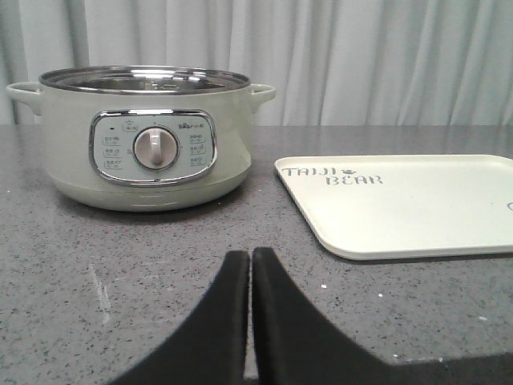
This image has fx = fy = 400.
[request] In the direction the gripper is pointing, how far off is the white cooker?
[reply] About 0.255 metres along the axis.
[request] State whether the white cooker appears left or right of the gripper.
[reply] Left!
